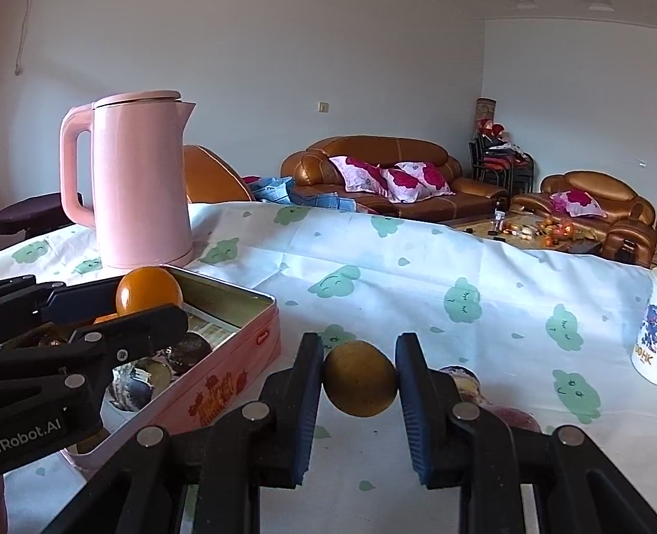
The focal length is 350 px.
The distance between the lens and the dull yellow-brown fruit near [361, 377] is 0.4 ft.
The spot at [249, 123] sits 8.2 ft from the camera.
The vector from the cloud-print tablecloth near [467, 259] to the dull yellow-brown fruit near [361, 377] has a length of 1.1 ft.
